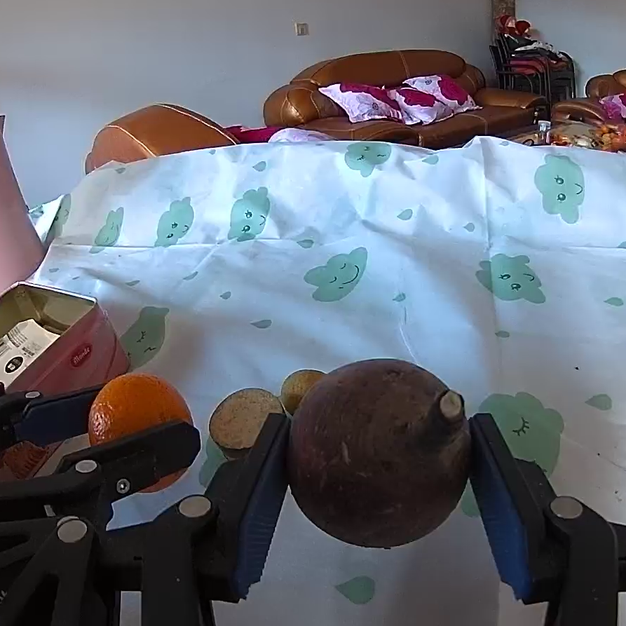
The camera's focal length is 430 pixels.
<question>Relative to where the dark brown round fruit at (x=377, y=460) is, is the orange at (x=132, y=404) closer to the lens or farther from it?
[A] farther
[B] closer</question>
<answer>A</answer>
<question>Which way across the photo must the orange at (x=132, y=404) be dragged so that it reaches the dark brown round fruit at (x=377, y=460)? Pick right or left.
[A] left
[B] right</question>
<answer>B</answer>
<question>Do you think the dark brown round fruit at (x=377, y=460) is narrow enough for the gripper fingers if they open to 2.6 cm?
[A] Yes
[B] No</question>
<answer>B</answer>
